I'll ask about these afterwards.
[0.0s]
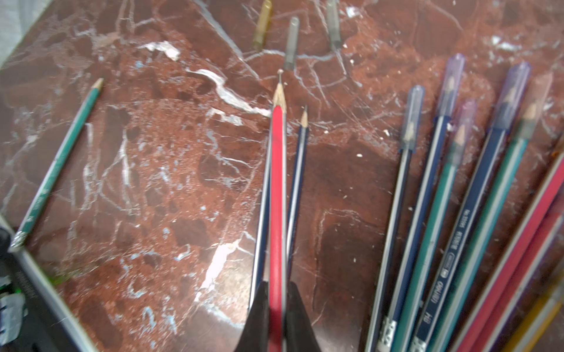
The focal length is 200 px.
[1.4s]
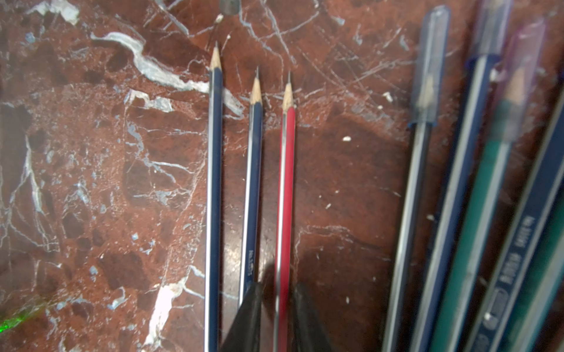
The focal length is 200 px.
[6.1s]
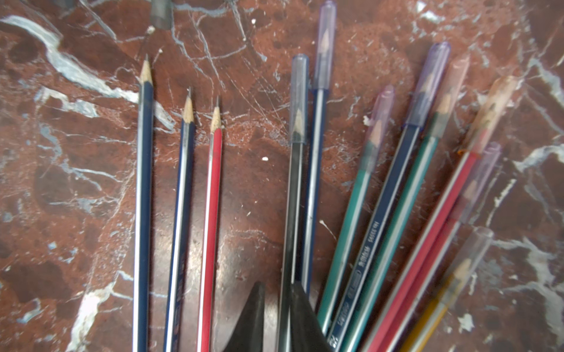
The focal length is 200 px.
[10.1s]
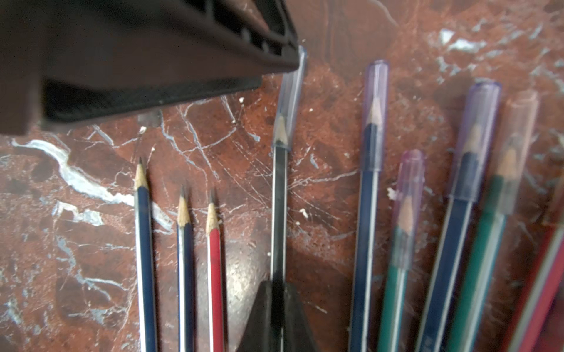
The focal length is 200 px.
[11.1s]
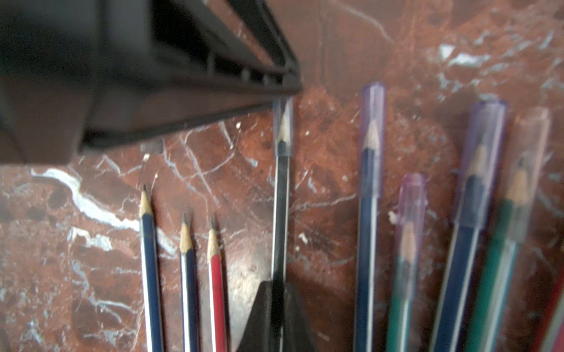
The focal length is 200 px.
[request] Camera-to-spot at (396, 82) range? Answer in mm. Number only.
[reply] 91
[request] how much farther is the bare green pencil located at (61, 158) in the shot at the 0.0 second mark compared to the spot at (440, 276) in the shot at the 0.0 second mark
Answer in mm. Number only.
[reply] 82
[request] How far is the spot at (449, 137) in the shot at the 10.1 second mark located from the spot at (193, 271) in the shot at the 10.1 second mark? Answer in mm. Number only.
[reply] 139
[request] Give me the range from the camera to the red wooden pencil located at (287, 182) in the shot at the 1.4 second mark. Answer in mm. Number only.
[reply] 96
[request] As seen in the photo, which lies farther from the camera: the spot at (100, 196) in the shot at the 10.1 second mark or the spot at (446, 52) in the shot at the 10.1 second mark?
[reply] spot at (100, 196) in the shot at the 10.1 second mark
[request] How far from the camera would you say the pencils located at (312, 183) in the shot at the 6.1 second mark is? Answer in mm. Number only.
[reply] 111
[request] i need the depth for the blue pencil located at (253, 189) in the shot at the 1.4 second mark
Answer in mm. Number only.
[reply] 100
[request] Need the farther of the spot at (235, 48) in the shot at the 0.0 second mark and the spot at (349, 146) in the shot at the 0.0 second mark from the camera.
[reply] spot at (235, 48) in the shot at the 0.0 second mark
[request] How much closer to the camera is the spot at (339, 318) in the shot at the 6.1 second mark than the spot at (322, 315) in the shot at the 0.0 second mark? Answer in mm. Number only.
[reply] 23
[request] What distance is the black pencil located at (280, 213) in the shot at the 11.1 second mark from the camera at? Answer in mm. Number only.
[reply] 95
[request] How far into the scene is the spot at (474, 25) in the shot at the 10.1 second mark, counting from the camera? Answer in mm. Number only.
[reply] 90
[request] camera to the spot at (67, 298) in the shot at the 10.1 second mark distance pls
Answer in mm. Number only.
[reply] 117
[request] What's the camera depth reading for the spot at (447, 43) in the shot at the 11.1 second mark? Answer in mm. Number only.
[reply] 87
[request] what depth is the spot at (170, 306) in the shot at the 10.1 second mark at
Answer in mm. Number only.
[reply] 106
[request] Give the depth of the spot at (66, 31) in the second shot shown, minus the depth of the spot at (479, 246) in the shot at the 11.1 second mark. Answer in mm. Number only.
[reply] 60
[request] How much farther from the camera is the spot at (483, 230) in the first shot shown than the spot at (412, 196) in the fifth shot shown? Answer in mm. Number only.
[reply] 39
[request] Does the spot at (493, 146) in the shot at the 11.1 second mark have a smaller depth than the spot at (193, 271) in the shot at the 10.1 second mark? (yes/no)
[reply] yes
